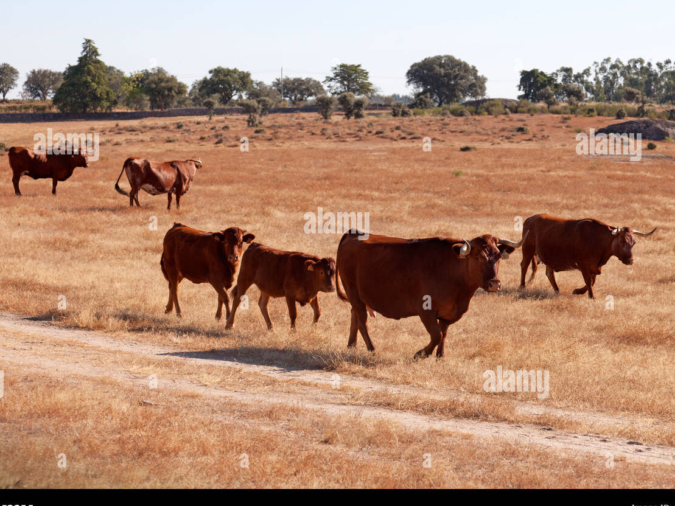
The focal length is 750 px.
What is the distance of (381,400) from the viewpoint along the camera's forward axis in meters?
9.03

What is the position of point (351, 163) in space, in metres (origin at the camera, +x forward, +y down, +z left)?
(41.81, -4.97, -0.78)

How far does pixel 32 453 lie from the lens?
626 centimetres

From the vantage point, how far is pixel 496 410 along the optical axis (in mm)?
8629

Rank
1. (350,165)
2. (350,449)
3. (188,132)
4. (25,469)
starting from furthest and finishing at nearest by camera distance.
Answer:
(188,132) > (350,165) > (350,449) > (25,469)

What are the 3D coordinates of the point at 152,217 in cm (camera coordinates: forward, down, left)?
(2426, -115, 598)

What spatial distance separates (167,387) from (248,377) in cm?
114

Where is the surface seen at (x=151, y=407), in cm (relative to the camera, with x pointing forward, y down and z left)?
(819, 168, 203)

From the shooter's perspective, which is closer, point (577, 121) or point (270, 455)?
point (270, 455)

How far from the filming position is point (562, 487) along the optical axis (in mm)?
6277

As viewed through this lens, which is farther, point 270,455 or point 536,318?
point 536,318

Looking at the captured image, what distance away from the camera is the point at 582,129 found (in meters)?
66.6

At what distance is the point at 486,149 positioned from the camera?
51.7 m

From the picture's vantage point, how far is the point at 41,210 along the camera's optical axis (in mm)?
25377

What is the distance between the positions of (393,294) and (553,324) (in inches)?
155

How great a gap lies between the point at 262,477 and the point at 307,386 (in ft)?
11.4

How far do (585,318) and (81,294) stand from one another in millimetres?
9564

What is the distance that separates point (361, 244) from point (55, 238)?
11.9 meters

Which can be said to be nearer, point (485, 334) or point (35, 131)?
point (485, 334)

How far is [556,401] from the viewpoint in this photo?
362 inches

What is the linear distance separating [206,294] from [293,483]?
9872mm

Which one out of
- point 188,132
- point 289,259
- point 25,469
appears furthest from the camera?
point 188,132

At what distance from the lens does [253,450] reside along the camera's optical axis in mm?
6852
